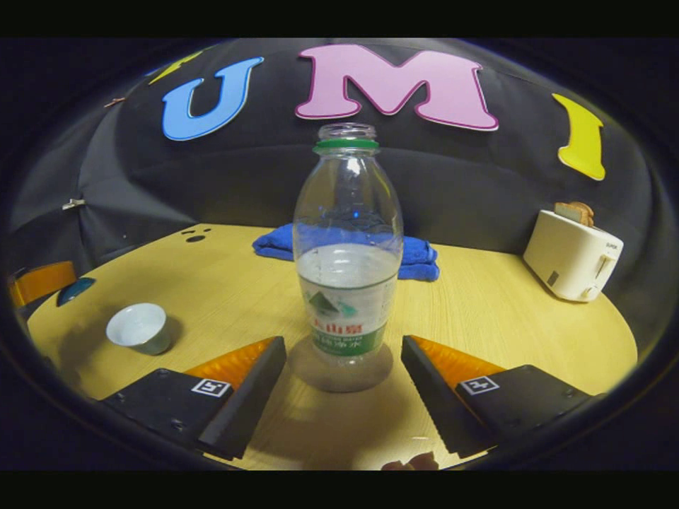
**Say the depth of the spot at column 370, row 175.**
104 mm

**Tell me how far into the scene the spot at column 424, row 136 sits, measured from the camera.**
300 mm

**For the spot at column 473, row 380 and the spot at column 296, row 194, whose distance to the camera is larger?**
the spot at column 296, row 194

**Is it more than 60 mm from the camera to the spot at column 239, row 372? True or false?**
true

